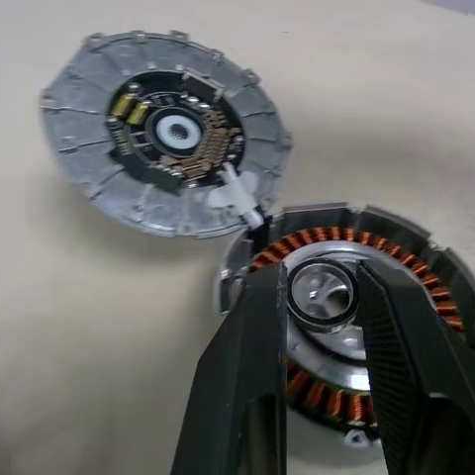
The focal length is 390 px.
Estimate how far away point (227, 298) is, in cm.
12.0
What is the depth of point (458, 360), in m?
0.064
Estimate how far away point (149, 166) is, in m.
0.137
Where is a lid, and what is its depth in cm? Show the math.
Pixel: (166, 133)
Opposite edges: (61, 73), (275, 198)
Size in the image = sqrt((275 - 61)**2 + (198 - 73)**2) = 248 px
Physical size ~ 8.6 cm
Depth = focal length * physical size / size in the image = 390 * 8.6 / 248 = 13.5 cm
